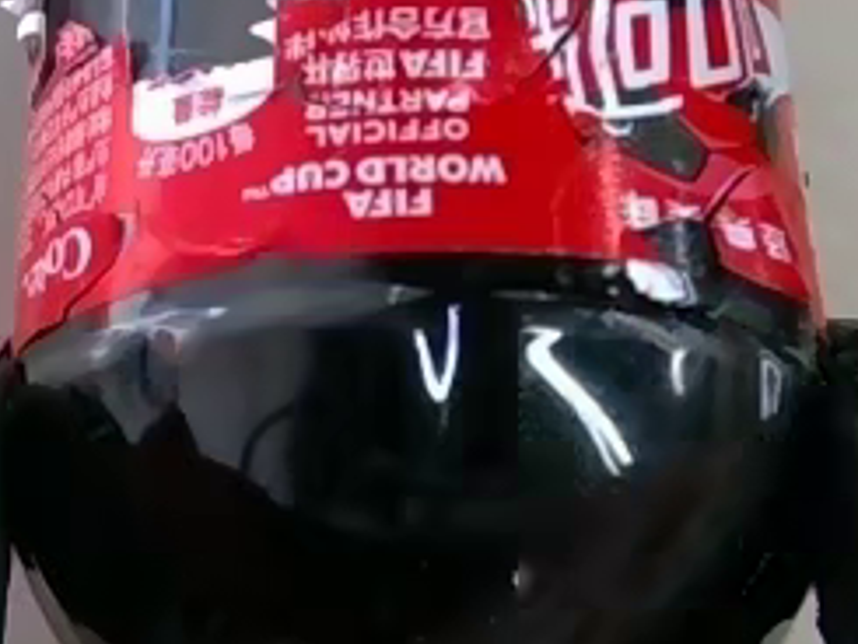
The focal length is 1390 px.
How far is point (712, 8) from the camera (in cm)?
9.4
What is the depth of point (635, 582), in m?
0.081
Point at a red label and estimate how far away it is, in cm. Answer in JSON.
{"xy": [586, 99], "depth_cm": 8.7}
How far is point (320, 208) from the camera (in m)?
0.083
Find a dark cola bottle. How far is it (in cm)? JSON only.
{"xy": [414, 341], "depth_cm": 7.9}
